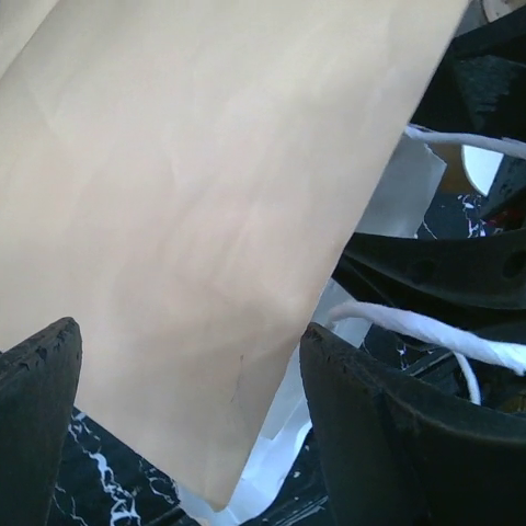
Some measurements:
Left/right offset of the brown paper bag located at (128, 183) with respect to the end effector? I need it in millimeters.

left 26 mm

What depth would a depth sensor at the camera report for the brown paper bag? I need it in millimeters.

202 mm

